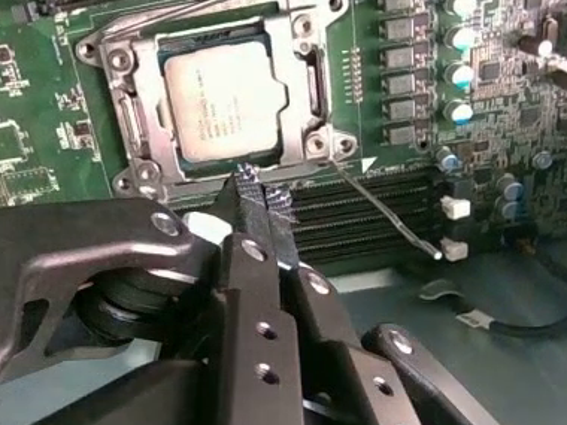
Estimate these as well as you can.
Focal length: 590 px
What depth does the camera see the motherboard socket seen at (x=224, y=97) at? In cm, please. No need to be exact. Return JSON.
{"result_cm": 23}
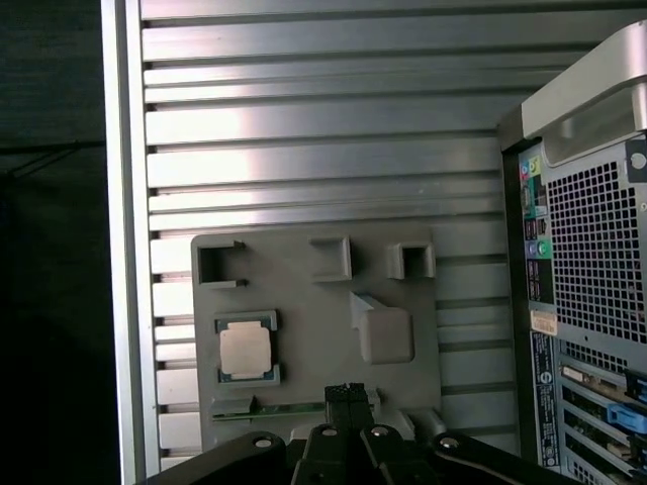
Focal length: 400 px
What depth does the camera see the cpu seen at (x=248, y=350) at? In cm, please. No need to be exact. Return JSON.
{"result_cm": 35}
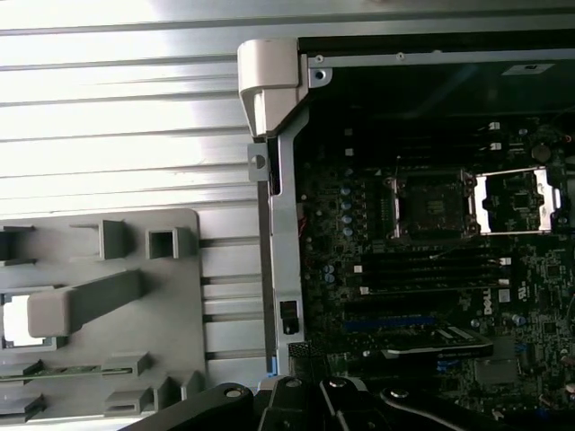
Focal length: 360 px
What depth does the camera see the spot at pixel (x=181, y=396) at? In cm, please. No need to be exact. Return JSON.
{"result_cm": 36}
